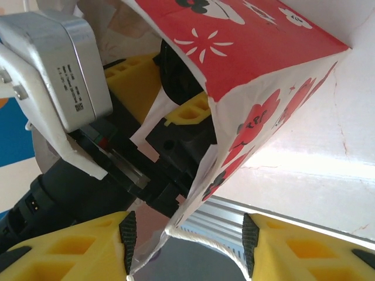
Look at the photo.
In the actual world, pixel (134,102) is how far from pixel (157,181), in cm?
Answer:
About 8.7 centimetres.
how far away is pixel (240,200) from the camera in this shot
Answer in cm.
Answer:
About 40.6 centimetres.
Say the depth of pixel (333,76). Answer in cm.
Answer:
About 26.1 centimetres.
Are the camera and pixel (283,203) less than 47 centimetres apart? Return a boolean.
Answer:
True
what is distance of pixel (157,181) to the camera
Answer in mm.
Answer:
About 133 millimetres.
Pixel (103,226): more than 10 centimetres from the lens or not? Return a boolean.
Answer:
False
